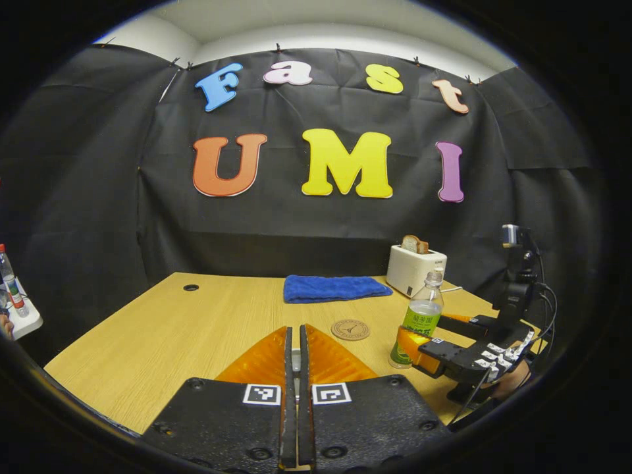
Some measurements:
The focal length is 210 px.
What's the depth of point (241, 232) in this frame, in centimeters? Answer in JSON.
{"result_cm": 71.4}

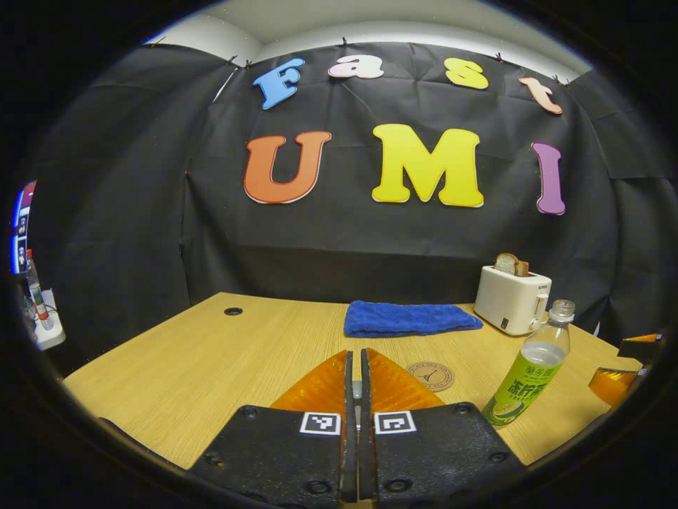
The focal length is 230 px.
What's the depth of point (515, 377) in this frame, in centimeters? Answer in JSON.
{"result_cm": 13.8}

